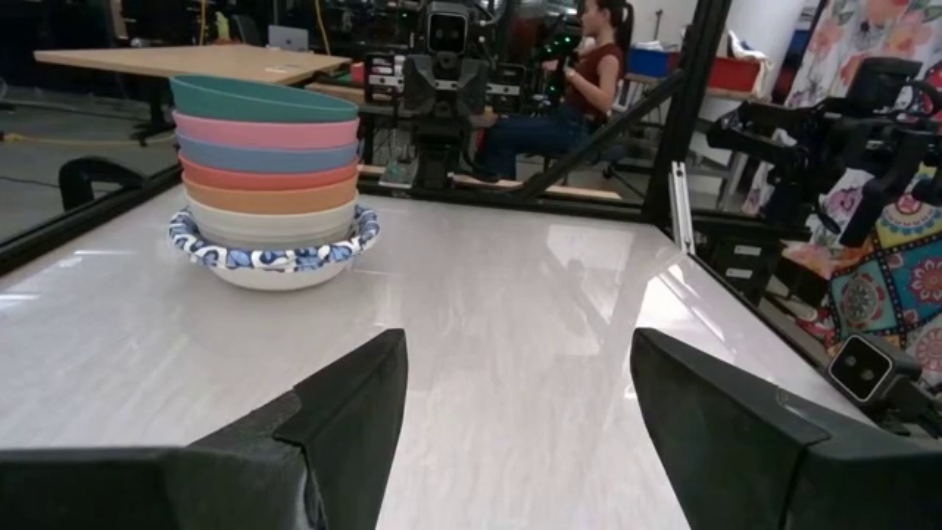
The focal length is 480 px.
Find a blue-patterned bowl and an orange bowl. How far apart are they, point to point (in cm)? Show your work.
Blue-patterned bowl: at (292, 270), depth ≈ 42.6 cm
Orange bowl: at (315, 199), depth ≈ 42.5 cm
Gap in the image plane ≈ 6.7 cm
Depth gap = 42.6 − 42.5 = 0.1 cm
Straight-line distance = √(gap in the image plane² + depth gap²) = √(6.7² + 0.1²) = 6.7 cm
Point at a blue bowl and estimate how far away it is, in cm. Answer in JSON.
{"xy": [214, 155], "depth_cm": 38.8}
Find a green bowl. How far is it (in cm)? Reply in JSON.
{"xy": [217, 97], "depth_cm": 36.9}
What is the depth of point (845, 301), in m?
3.210
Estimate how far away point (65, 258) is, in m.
0.475
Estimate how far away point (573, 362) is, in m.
0.437
